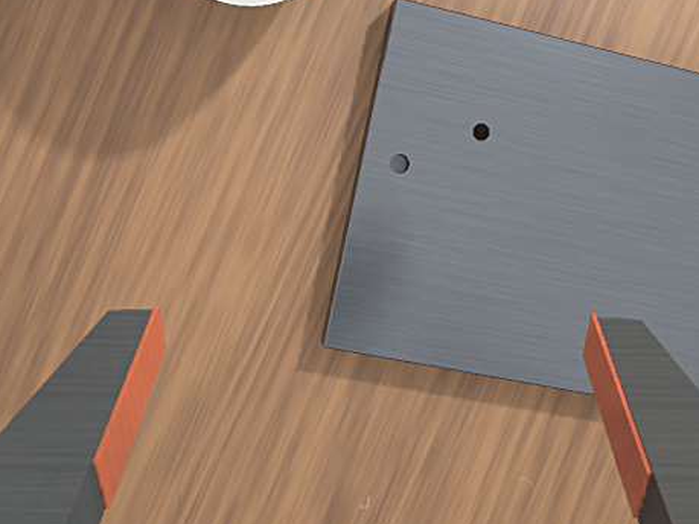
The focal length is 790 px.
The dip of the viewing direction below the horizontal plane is 81 deg.
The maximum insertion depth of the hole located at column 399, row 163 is 0.5 cm.
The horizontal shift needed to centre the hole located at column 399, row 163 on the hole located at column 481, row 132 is 2.6 cm.
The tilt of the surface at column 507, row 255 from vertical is 90 deg.
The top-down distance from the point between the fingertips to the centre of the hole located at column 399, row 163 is 3.4 cm.
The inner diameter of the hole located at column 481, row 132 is 0.5 cm.
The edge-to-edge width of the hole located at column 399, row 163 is 0.6 cm.
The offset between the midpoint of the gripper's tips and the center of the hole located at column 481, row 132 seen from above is 5.9 cm.
